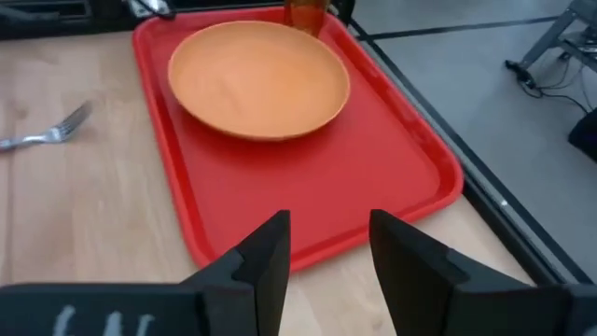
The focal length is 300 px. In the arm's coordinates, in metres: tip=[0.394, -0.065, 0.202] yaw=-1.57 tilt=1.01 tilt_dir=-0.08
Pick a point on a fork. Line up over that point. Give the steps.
Fork: pixel (57, 135)
Going straight down, the gripper lands at: (280, 325)
Error right in the picture ≈ -0.264 m
Error up in the picture ≈ 0.183 m
Picture right, in the arm's axes = (cos(yaw), sin(yaw)) = (cos(-1.57), sin(-1.57)) = (0.001, -1.000)
Picture up, in the arm's axes = (-sin(yaw), cos(yaw)) = (1.000, 0.001)
Move = error right × picture right + error up × picture up = -0.264 × (0.001, -1.000) + 0.183 × (1.000, 0.001) = (0.183, 0.264) m
New position = tip + move = (0.394, -0.065) + (0.183, 0.264) = (0.577, 0.199) m
Distance to move = √(0.183² + 0.264²) = 0.321 m
Lined up to begin with (within 0.02 m)? 0.321 ≥ 0.02, so no
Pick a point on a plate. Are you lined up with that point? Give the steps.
Plate: pixel (257, 76)
Going straight down, the gripper lands at: (280, 325)
Error right in the picture ≈ -0.050 m
Error up in the picture ≈ 0.326 m
Picture right, in the arm's axes = (cos(yaw), sin(yaw)) = (cos(-1.57), sin(-1.57)) = (0.001, -1.000)
Picture up, in the arm's axes = (-sin(yaw), cos(yaw)) = (1.000, 0.001)
Move = error right × picture right + error up × picture up = -0.050 × (0.001, -1.000) + 0.326 × (1.000, 0.001) = (0.326, 0.050) m
New position = tip + move = (0.394, -0.065) + (0.326, 0.050) = (0.720, -0.015) m
Distance to move = √(0.326² + 0.050²) = 0.330 m
Lined up (within 0.02 m)? 0.330 ≥ 0.02, so no
